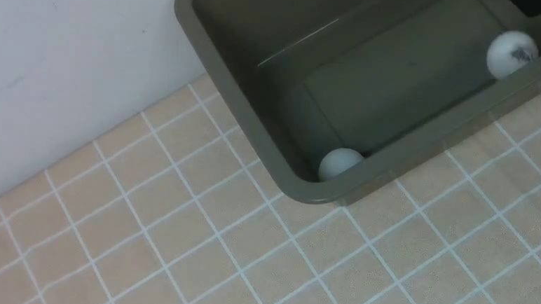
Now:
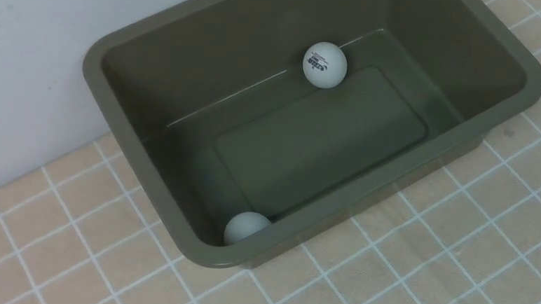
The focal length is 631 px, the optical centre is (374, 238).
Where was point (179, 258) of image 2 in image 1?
[276, 197]
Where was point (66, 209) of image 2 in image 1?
[167, 153]
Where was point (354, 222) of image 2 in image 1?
[448, 155]
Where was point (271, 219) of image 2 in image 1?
[364, 155]
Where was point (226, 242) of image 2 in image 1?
[321, 178]
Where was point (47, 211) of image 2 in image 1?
[149, 155]
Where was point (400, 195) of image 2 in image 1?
[497, 125]
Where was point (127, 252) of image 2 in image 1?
[227, 192]
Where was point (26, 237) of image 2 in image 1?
[132, 181]
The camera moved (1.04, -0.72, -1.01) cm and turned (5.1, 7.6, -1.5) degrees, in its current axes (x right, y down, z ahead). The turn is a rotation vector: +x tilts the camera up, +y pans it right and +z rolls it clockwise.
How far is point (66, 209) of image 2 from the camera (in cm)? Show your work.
In image 1: (167, 153)
Lens distortion: small
Corrected for the turn = (167, 153) rotated by (-5.1, -7.6, 1.5) degrees = (73, 200)
Shift in y = 200 - 209 = -9 px, too small to triangulate
Depth by eye ≈ 52.5 cm
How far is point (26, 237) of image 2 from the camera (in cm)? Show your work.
In image 1: (132, 181)
Lens distortion: small
Corrected for the turn = (132, 181) rotated by (-5.1, -7.6, 1.5) degrees = (33, 228)
Shift in y = 228 - 237 = -9 px, too small to triangulate
Depth by eye ≈ 51.1 cm
